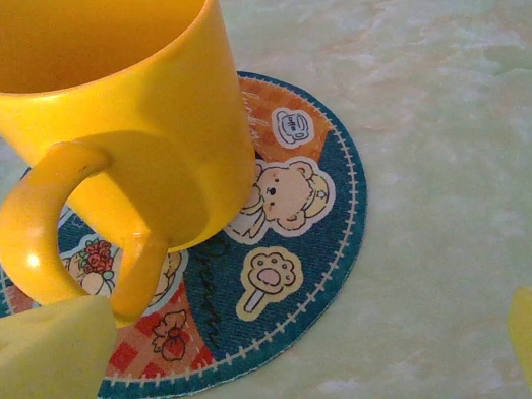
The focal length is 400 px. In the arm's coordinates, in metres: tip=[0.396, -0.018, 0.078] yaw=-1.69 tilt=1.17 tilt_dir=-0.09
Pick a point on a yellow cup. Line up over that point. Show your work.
Yellow cup: pixel (117, 104)
Spot straight below the gripper: (323, 379)
Error right in the picture: about -0.048 m
Error up in the picture: about 0.045 m
Picture right, in the arm's axes = (cos(yaw), sin(yaw)) = (cos(-1.69), sin(-1.69)) = (-0.119, -0.993)
Picture up, in the arm's axes = (-sin(yaw), cos(yaw)) = (0.993, -0.119)
Move = error right * picture right + error up * picture up = -0.048 * (-0.119, -0.993) + 0.045 * (0.993, -0.119) = (0.050, 0.042) m
Target = tip + move = (0.396, -0.018) + (0.050, 0.042) = (0.446, 0.024) m
Distance to move = sqrt(0.050^2 + 0.042^2) = 0.065 m
Lined up before moving (within 0.02 m)? 0.065 >= 0.02, so no
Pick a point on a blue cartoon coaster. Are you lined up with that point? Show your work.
Blue cartoon coaster: pixel (300, 246)
Spot straight below the gripper: (323, 379)
Error right in the picture: about -0.008 m
Error up in the picture: about 0.051 m
Picture right, in the arm's axes = (cos(yaw), sin(yaw)) = (cos(-1.69), sin(-1.69)) = (-0.119, -0.993)
Picture up, in the arm's axes = (-sin(yaw), cos(yaw)) = (0.993, -0.119)
Move = error right * picture right + error up * picture up = -0.008 * (-0.119, -0.993) + 0.051 * (0.993, -0.119) = (0.052, 0.002) m
Target = tip + move = (0.396, -0.018) + (0.052, 0.002) = (0.448, -0.016) m
Distance to move = sqrt(0.052^2 + 0.002^2) = 0.052 m
Lined up (within 0.02 m)? 0.052 >= 0.02, so no
